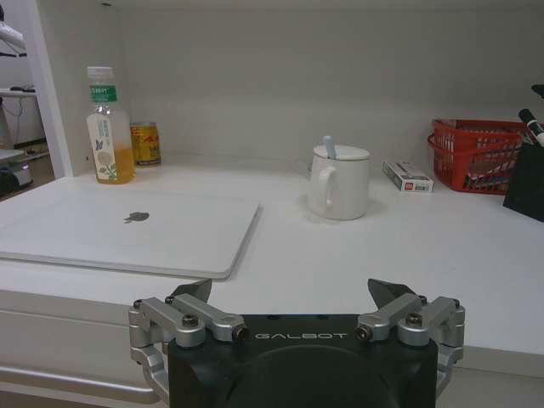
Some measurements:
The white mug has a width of 8 centimeters.
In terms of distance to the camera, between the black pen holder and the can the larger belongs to the can.
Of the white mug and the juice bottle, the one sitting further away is the juice bottle.
